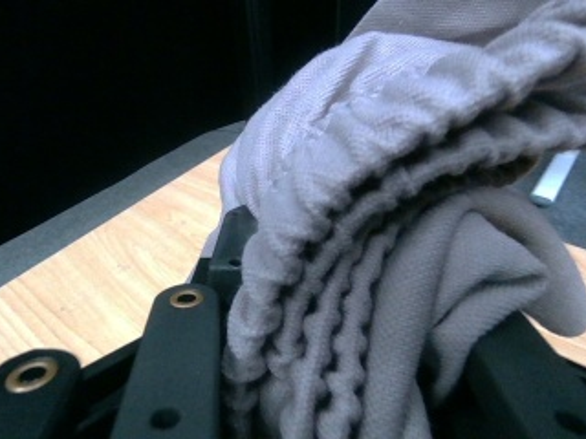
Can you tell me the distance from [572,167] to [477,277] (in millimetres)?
1814

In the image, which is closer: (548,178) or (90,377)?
(90,377)

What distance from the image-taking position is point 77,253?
41.1 centimetres

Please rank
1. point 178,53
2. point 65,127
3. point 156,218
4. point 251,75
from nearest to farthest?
point 156,218 → point 65,127 → point 178,53 → point 251,75

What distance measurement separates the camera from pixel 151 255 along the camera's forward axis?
405mm

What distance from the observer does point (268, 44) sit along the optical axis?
131.2 centimetres

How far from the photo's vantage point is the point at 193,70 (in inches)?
46.43

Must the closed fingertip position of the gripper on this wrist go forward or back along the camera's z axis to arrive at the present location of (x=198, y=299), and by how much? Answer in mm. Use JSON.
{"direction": "back", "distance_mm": 38}

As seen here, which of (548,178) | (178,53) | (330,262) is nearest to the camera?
(330,262)

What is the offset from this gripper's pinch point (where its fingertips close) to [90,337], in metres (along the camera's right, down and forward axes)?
(-0.174, 0.094, 0.215)

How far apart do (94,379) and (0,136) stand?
0.966 meters

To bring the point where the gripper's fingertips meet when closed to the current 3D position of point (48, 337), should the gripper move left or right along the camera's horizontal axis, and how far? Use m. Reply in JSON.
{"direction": "left", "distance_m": 0.213}

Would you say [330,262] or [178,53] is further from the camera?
[178,53]

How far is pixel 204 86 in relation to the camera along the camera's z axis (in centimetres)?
123.9

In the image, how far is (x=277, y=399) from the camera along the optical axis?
62 mm

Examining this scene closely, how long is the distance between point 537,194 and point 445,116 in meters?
1.590

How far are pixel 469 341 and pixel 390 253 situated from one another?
1.8 centimetres

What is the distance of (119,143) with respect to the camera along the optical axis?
1.044 meters

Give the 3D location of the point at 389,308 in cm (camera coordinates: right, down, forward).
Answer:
(1.5, 1.4, 6.2)

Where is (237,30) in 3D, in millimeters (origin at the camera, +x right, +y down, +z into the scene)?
(-182, -615, 1277)

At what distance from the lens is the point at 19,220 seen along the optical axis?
88.8cm

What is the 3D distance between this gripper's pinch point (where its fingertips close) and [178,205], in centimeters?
38.5

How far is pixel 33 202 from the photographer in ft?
2.966

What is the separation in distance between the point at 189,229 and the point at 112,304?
0.116 m

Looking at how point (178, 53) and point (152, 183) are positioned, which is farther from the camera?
point (178, 53)

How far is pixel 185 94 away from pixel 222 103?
0.546ft

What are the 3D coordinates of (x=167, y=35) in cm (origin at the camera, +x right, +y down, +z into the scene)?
(-34.3, -50.3, 106.4)
